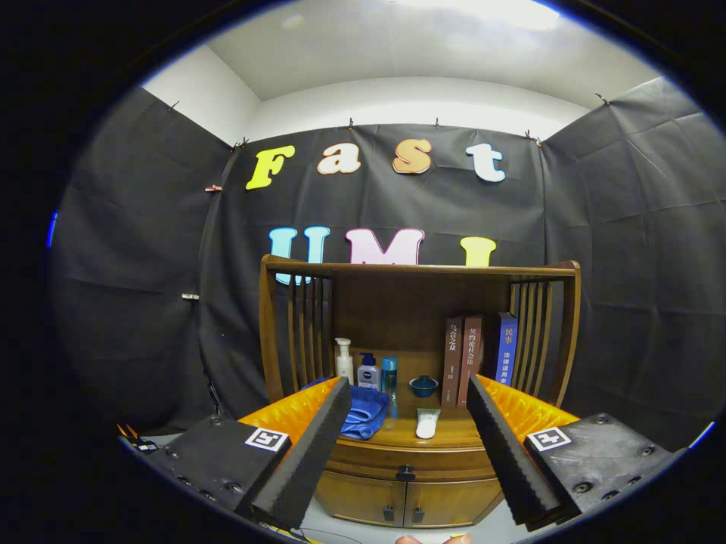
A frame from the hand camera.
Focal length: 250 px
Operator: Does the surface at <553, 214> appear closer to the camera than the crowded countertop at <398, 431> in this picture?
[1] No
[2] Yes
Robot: 1
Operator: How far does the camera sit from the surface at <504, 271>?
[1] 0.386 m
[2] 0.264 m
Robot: 1
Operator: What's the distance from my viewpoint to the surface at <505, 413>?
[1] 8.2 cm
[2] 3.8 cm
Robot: 1
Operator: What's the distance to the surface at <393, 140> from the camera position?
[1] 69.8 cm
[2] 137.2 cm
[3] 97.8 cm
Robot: 2
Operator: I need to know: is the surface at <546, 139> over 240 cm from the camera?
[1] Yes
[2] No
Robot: 2
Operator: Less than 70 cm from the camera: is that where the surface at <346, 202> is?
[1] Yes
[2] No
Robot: 2
